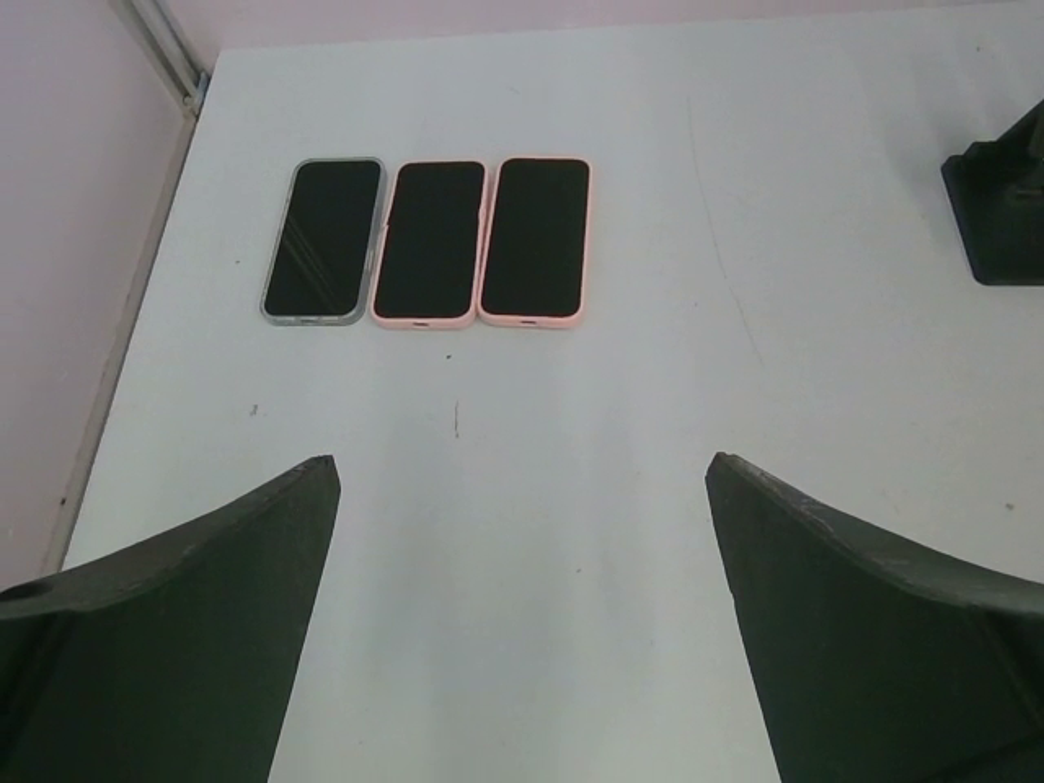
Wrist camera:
how far is the phone stand at (995, 183) from the black phone at (433, 232) in real life
Use cm.
40.3
Could a parallel gripper set to 20 centimeters close around the black phone at (433, 232)? (yes/no)
Yes.
How far from the camera would you say the phone stand at (995, 183) is (cm)?
44.5
